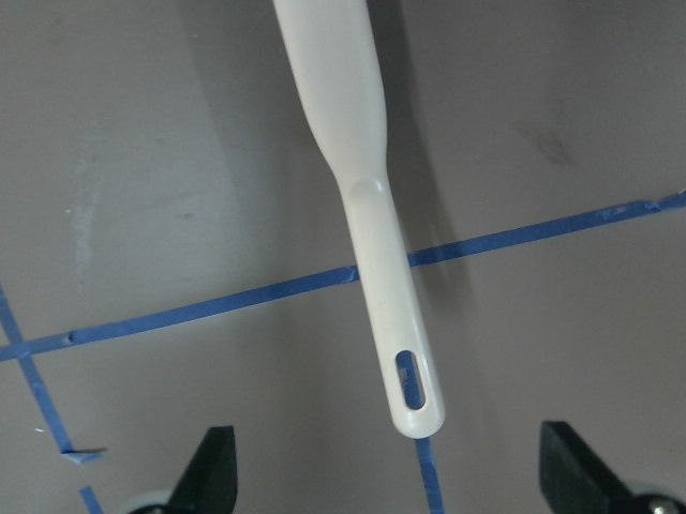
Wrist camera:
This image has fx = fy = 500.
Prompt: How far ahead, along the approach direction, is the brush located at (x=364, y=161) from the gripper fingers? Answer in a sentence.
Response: It's 75 millimetres.

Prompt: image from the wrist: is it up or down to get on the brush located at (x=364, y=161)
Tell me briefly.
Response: Up, toward the brush located at (x=364, y=161).

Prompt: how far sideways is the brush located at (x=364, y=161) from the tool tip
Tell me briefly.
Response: Looks like 4 millimetres left.

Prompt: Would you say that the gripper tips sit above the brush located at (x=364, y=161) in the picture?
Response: No.

